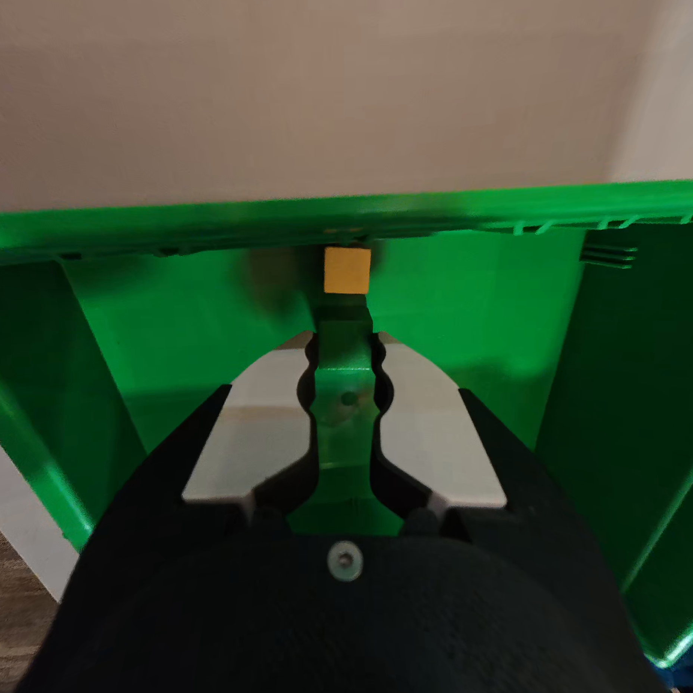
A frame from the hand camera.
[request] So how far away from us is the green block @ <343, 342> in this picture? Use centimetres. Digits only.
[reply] 13.8
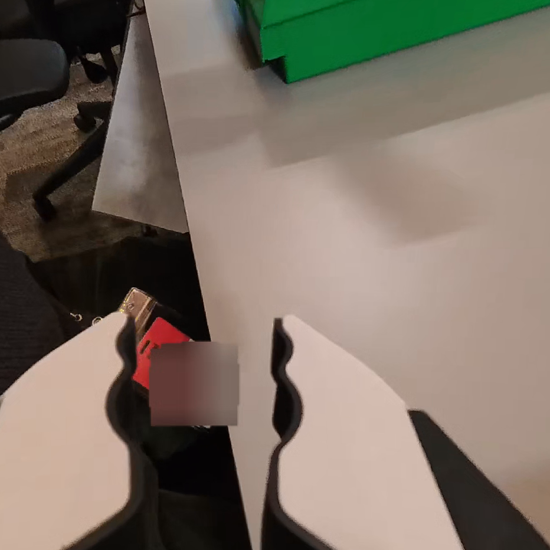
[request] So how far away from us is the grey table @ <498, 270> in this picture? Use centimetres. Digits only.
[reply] 28.6
